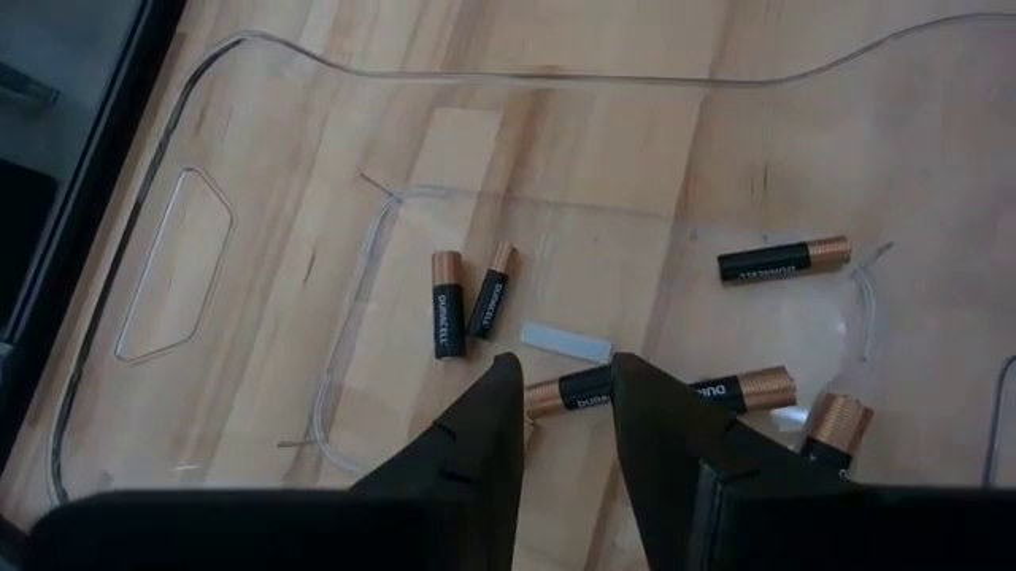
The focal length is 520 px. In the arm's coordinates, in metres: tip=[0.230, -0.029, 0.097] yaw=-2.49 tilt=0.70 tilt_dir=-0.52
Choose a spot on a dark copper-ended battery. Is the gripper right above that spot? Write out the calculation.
Dark copper-ended battery: at (496, 279)
Going straight down, the gripper lands at: (620, 407)
Offset right in the image ~ -0.050 m
Offset up in the image ~ 0.055 m
Image right, in the arm's axes = (cos(yaw), sin(yaw)) = (cos(-2.49), sin(-2.49)) = (-0.795, -0.606)
Image up, in the arm's axes = (-sin(yaw), cos(yaw)) = (0.606, -0.795)
Move = offset right * image right + offset up * image up = -0.050 * (-0.795, -0.606) + 0.055 * (0.606, -0.795) = (0.073, -0.013) m
Goal = tip + move = (0.230, -0.029) + (0.073, -0.013) = (0.303, -0.042) m
Length of the move = sqrt(0.073**2 + (-0.013)**2) = 0.074 m
Lined up (within 0.02 m)? 0.074 >= 0.02, so no
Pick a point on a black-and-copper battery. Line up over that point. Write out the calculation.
Black-and-copper battery: at (770, 262)
Going straight down, the gripper lands at: (620, 407)
Offset right in the image ~ 0.060 m
Offset up in the image ~ 0.050 m
Image right, in the arm's axes = (cos(yaw), sin(yaw)) = (cos(-2.49), sin(-2.49)) = (-0.795, -0.606)
Image up, in the arm's axes = (-sin(yaw), cos(yaw)) = (0.606, -0.795)
Move = offset right * image right + offset up * image up = 0.060 * (-0.795, -0.606) + 0.050 * (0.606, -0.795) = (-0.017, -0.076) m
Goal = tip + move = (0.230, -0.029) + (-0.017, -0.076) = (0.213, -0.105) m
Length of the move = sqrt((-0.017)**2 + (-0.076)**2) = 0.078 m
Lined up before moving (within 0.02 m)? 0.078 >= 0.02, so no
